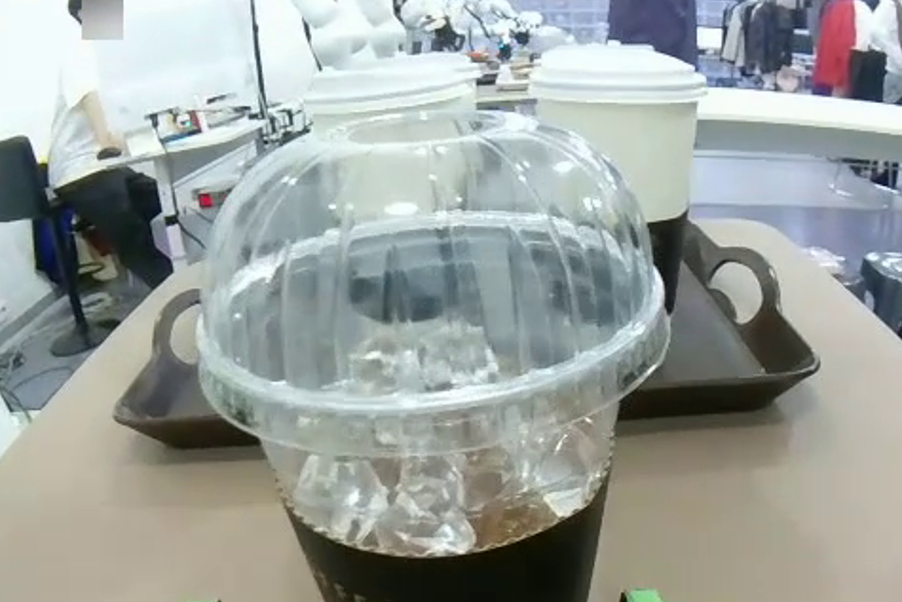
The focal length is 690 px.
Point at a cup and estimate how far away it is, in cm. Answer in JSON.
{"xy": [430, 337], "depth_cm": 9.9}
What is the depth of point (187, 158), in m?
2.099
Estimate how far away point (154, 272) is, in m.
2.746
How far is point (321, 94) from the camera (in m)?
0.328
